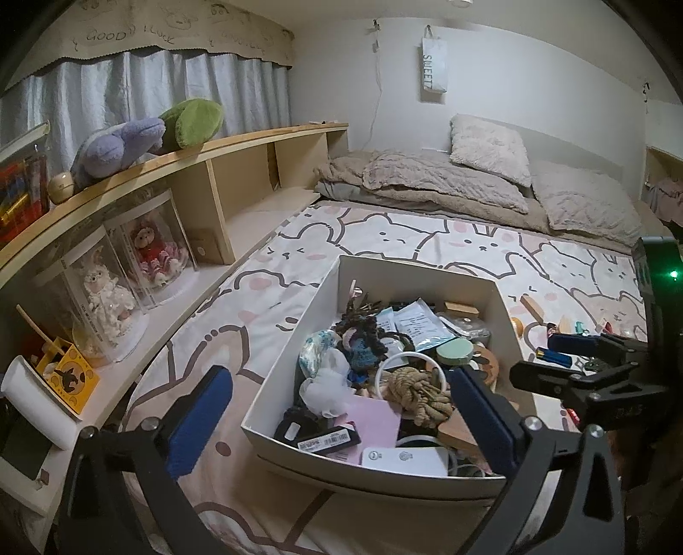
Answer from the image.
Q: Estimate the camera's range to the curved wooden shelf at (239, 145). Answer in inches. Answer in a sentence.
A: Relative to the camera, the curved wooden shelf at (239, 145) sits at a depth of 19.8 in.
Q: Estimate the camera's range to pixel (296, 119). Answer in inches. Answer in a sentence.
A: Relative to the camera, pixel (296, 119) sits at a depth of 49.0 in.
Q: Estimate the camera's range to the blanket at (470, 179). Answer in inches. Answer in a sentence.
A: Relative to the camera, the blanket at (470, 179) sits at a depth of 34.2 in.
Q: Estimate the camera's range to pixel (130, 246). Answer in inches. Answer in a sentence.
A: Relative to the camera, pixel (130, 246) sits at a depth of 15.6 in.
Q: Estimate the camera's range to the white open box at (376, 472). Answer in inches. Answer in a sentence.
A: Relative to the camera, the white open box at (376, 472) sits at a depth of 6.1 in.
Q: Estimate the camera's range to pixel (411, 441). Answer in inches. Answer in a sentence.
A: Relative to the camera, pixel (411, 441) sits at a depth of 9.0 in.
